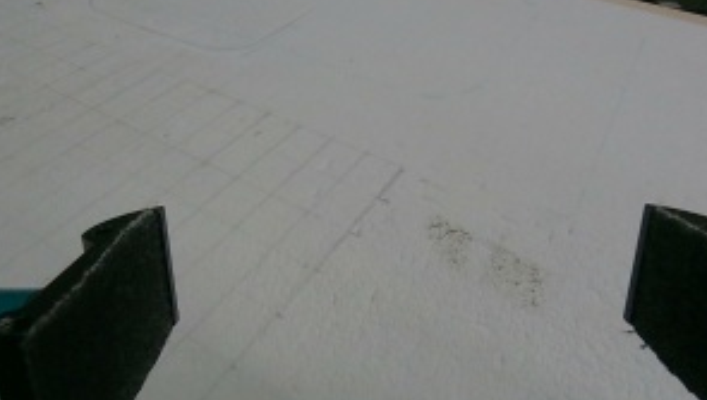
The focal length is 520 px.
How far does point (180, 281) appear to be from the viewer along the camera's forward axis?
189mm

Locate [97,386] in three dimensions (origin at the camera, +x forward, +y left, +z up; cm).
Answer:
(6.8, 3.4, -2.5)

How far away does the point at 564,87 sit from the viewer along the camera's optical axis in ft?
0.987

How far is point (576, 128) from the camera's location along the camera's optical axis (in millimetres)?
272

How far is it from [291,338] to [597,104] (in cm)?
21.8

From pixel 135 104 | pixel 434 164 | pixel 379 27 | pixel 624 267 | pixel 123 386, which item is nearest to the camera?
pixel 123 386

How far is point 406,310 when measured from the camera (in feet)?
0.607

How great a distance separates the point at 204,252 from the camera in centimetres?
20.0

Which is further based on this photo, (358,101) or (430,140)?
(358,101)

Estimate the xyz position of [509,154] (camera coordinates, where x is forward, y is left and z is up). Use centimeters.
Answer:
(25.3, -7.5, 2.2)

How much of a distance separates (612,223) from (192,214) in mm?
176

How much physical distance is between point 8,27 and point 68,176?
17.1cm

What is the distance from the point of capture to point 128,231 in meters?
0.080

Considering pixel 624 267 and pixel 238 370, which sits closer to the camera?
pixel 238 370

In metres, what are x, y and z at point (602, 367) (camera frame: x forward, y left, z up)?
(0.171, -0.082, -0.055)

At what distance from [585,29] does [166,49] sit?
276 millimetres

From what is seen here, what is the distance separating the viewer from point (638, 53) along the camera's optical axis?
13.20 inches

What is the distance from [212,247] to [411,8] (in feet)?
0.812

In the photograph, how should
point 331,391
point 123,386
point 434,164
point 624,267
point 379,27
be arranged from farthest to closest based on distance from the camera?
point 379,27 → point 434,164 → point 624,267 → point 331,391 → point 123,386

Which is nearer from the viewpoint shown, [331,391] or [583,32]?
[331,391]

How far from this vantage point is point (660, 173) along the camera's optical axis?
24.8 centimetres

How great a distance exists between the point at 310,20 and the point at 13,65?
0.181m

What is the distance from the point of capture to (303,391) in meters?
0.161
